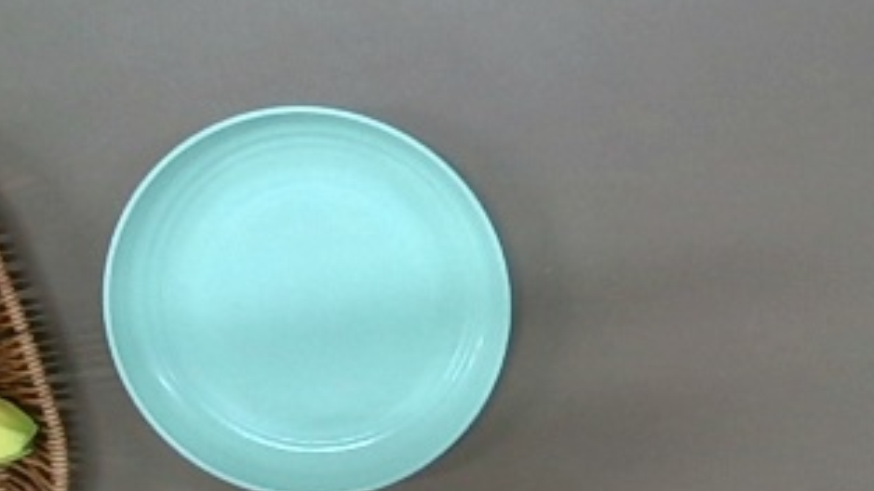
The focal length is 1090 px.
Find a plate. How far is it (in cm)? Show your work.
Location: (305, 277)
Edges: (104, 302), (509, 302)
Span in the image = 509 - 104 = 405 px
Real span ≈ 19.8 cm
Depth = focal length * real span / span in the image = 1090 * 19.8 / 405 = 53.3 cm
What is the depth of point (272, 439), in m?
0.561
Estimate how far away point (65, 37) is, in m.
0.521
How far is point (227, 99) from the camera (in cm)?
53.0
